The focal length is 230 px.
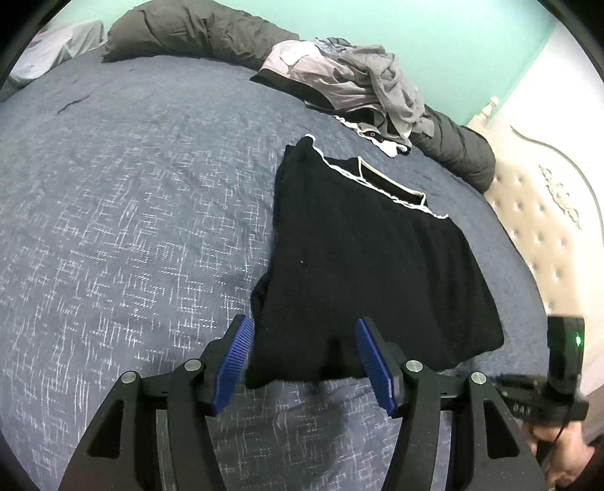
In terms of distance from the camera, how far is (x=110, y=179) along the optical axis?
0.503 ft

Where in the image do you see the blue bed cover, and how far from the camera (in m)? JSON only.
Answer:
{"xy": [132, 208], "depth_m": 0.154}

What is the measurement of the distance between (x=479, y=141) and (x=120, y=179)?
1.299 meters

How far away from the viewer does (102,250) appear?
12.4 centimetres

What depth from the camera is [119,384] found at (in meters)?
0.054

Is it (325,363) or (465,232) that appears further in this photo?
(465,232)

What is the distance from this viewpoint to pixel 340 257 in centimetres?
19.2

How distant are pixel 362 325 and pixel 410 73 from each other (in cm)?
119.7

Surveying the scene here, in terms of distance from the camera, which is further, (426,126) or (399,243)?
(426,126)

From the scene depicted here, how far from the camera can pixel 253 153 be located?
26.8 centimetres

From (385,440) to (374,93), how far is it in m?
0.671

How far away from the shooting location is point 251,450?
11.2 cm

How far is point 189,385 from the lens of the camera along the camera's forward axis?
6.1 cm

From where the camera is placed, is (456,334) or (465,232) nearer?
(456,334)

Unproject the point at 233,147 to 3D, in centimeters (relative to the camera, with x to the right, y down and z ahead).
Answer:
(-8.5, -14.1, 25.9)

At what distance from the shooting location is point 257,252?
19.1 centimetres

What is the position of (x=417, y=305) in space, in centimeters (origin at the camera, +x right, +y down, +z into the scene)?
(12.5, 4.9, 23.1)

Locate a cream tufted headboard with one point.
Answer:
[547,226]

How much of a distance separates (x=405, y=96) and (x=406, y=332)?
2.041ft
